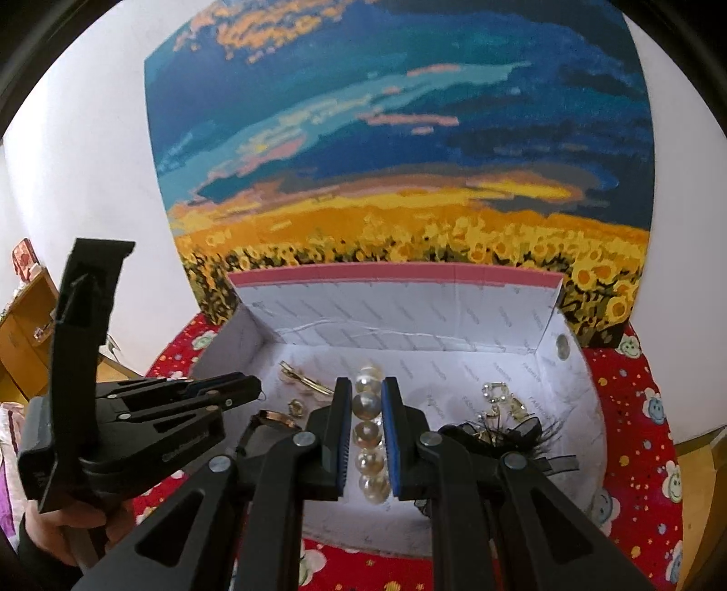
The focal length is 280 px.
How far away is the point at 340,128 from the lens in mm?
171

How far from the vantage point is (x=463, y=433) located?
0.137 metres

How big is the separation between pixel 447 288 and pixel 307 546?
198mm

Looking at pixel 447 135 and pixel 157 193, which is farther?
pixel 157 193

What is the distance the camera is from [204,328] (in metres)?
0.342

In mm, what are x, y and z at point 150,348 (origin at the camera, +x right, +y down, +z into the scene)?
(-652, 100, 659)

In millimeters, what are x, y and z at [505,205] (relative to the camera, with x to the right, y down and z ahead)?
(100, -78, 169)

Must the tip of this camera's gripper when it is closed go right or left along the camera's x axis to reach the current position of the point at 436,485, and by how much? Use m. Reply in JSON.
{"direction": "right", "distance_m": 0.018}

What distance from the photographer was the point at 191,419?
0.109m

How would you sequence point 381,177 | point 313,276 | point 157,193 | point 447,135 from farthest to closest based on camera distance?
point 157,193, point 313,276, point 381,177, point 447,135

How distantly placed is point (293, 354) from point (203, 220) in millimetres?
177

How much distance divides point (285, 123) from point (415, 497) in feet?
0.805

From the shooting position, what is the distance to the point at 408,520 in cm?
13.2

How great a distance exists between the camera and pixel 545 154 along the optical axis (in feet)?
0.450

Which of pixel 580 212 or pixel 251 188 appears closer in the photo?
pixel 580 212

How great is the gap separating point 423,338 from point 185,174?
0.981 feet

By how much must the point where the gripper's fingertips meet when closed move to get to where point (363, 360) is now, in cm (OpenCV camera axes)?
(-0.2, 0.4, 11.6)

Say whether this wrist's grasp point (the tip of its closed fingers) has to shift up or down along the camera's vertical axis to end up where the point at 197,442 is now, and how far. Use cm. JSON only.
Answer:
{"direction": "down", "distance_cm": 2.2}

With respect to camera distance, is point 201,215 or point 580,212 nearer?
point 580,212

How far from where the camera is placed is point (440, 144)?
0.525ft

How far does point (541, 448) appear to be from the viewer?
0.118 m

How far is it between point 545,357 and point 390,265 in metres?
0.146

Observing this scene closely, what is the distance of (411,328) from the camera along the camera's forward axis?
23.2 cm

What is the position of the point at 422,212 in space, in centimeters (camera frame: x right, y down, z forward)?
(4.3, -7.6, 19.1)

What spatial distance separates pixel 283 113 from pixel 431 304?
7.63 inches

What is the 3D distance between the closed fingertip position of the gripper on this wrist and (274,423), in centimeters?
9.5

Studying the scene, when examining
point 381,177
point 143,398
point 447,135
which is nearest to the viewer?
point 143,398
